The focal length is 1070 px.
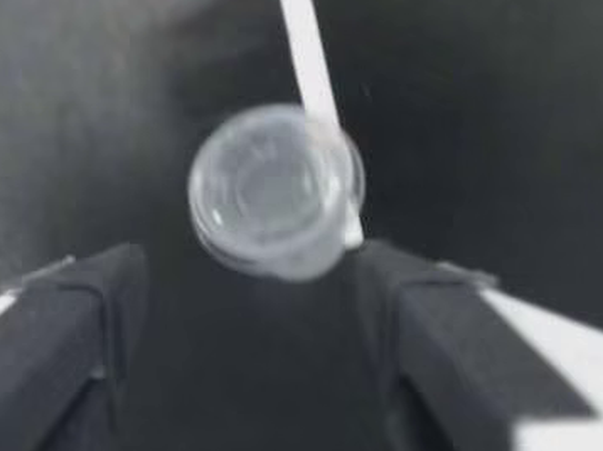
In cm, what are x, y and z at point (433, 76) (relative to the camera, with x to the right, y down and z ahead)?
(3.8, -4.3, 31.8)

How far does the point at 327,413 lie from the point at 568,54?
0.407ft

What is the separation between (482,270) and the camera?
0.28 m

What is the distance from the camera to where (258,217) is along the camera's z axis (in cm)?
30.1

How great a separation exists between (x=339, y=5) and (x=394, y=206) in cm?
7.5

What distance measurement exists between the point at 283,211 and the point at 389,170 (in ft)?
0.11

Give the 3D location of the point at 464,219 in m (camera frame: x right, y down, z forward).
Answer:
(0.044, -0.002, 0.293)

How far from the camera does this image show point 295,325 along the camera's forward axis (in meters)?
0.29

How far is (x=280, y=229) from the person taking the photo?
298mm

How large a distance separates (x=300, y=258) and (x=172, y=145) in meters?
0.06

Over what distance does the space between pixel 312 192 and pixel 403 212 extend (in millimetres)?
26

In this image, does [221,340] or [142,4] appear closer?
[221,340]

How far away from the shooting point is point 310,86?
32.6 centimetres

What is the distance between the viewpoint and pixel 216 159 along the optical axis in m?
0.31

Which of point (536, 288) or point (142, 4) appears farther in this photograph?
point (142, 4)

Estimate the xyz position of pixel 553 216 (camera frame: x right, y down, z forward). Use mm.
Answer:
(66, -2, 288)

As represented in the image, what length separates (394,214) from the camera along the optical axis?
11.75 inches

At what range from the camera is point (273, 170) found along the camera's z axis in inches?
12.09

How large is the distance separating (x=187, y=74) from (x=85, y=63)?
37 mm

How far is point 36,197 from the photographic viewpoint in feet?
1.07
